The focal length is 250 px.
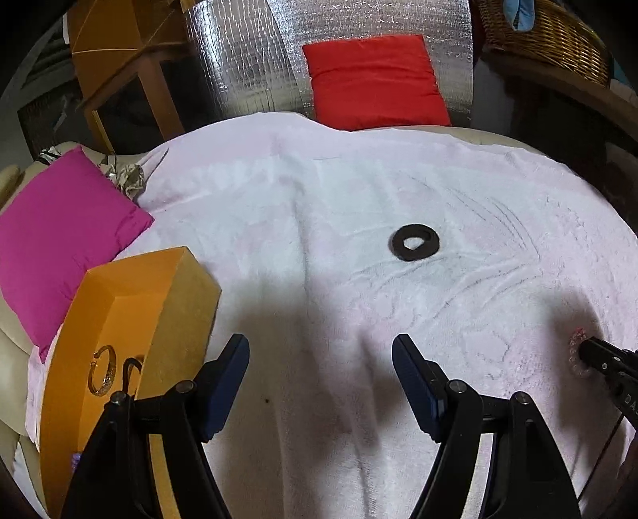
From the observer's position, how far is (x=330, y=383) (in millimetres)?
151

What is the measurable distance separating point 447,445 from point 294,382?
0.12 meters

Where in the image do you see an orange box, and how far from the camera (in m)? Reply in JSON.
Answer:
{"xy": [119, 288], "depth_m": 0.232}

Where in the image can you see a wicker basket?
[550, 36]

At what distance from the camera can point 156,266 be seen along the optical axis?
0.19 metres

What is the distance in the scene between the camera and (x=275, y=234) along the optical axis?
0.26 m

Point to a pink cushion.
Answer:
(60, 231)

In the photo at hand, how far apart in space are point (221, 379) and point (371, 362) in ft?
0.35

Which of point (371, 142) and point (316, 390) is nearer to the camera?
point (316, 390)

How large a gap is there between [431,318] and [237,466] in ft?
0.57

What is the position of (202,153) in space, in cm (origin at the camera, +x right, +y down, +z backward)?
(-25.1, -26.0, -44.0)

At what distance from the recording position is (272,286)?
215 millimetres

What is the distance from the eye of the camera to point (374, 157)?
0.35 metres

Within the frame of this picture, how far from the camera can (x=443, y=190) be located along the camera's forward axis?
263 mm

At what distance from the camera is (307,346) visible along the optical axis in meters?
0.17

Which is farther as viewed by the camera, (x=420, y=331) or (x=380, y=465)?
(x=420, y=331)

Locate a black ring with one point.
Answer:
(414, 242)

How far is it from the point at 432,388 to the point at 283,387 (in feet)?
0.37

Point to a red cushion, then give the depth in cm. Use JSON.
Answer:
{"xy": [375, 80], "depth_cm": 52.6}

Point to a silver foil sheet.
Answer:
[247, 60]

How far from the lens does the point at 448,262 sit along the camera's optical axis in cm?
19.2

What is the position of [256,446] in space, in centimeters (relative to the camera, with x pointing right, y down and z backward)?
(-4.2, 11.6, -13.1)

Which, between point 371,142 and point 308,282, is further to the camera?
point 371,142
